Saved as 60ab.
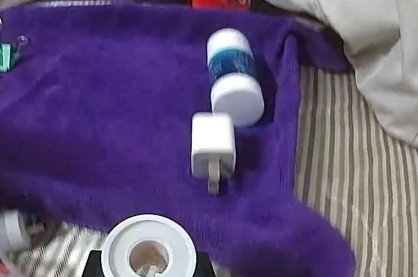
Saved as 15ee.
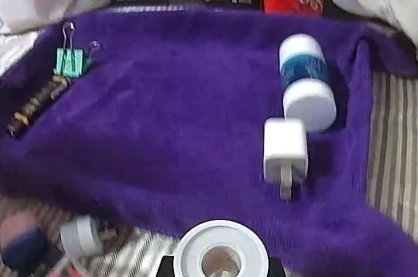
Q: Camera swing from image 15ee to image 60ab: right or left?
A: right
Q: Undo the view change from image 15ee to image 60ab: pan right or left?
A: left
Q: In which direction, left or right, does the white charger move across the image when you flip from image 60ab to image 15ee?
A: right
